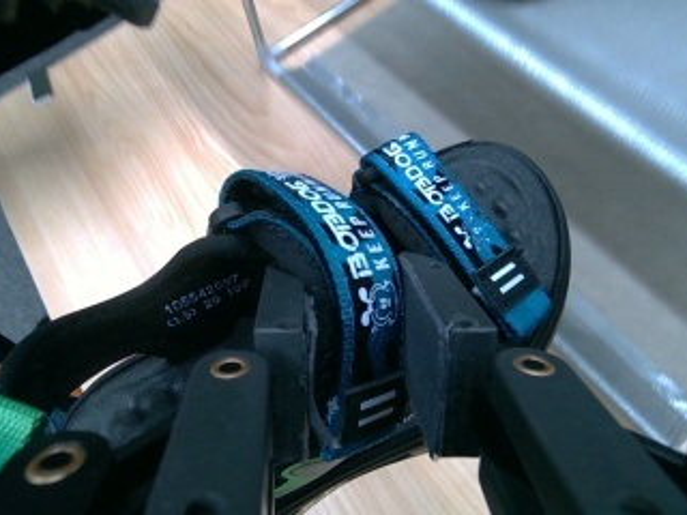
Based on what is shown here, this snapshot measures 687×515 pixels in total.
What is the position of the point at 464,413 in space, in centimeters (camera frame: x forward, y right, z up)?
(7.6, 1.9, -2.5)

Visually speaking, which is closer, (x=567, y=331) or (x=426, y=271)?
(x=426, y=271)

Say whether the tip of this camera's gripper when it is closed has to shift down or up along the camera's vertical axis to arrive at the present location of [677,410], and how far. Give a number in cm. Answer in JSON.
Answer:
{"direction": "down", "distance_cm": 9.1}

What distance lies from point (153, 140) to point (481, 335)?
43.7cm

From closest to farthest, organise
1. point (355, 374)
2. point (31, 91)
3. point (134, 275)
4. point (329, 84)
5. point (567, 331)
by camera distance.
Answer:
point (355, 374) < point (567, 331) < point (134, 275) < point (329, 84) < point (31, 91)

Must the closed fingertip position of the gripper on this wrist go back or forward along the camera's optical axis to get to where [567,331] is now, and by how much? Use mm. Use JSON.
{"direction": "forward", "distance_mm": 219}

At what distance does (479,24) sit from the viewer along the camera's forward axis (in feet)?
1.475

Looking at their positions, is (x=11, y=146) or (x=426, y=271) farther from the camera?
(x=11, y=146)

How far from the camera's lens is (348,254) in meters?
0.092

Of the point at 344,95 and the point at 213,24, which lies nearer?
the point at 344,95

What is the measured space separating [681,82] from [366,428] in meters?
0.447

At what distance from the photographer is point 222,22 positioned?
0.491 m

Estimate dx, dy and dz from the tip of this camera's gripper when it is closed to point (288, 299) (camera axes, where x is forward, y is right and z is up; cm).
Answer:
(-2.6, -1.2, -0.1)

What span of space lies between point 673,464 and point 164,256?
38.0 centimetres

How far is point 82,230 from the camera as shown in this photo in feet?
1.334

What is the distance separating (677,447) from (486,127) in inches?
10.41

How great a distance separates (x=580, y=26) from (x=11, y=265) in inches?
52.57

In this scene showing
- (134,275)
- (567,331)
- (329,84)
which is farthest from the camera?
(329,84)

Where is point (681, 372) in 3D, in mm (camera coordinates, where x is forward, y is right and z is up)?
(316, 220, -75)

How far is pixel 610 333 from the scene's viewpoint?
1.082 ft

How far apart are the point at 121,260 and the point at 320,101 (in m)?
0.229

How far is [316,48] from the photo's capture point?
1.513 feet

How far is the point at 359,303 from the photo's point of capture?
9.0 centimetres

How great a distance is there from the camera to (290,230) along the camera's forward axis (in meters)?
0.100

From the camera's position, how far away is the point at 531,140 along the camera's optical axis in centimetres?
39.5

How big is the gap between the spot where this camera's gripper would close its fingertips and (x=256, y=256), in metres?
0.025

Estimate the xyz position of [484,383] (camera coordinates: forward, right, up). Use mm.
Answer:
(74, 22, -20)
